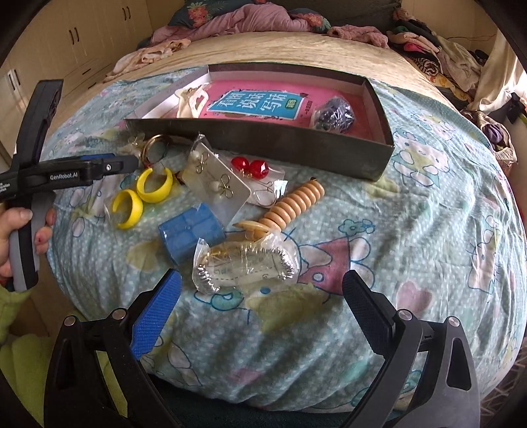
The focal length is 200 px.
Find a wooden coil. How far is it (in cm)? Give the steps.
Pixel: (293, 202)
Edges: (277, 202), (289, 223)
Span in pixels = √((289 - 277)² + (223 - 202)²) = 24 px
Real span ≈ 1.8 cm
Distance from the camera = focal length × real span / span in pixels = 200 × 1.8 / 24 = 15.0 cm
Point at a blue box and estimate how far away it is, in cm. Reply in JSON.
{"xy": [189, 230], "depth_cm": 13.3}
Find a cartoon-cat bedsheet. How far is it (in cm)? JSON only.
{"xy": [412, 230], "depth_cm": 13.1}
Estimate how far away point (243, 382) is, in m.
0.10
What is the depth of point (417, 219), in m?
0.14
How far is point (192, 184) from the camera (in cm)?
15.7
